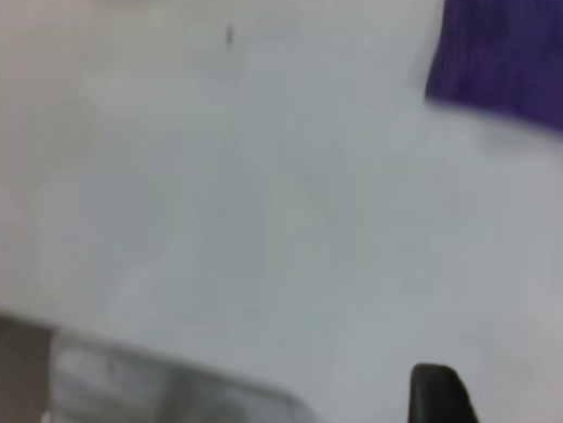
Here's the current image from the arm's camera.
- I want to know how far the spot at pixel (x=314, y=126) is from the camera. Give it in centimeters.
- about 39.8cm
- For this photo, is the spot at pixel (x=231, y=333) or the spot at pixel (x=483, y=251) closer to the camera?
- the spot at pixel (x=483, y=251)
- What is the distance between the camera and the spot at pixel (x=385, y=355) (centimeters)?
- about 43.5cm
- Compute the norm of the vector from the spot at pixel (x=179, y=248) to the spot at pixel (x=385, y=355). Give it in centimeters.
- about 15.6cm
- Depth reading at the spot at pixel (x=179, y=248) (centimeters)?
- about 44.9cm
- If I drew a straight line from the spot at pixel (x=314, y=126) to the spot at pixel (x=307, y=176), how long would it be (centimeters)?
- about 3.2cm
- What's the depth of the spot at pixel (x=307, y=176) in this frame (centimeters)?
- about 40.9cm
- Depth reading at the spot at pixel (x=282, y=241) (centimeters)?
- about 42.8cm
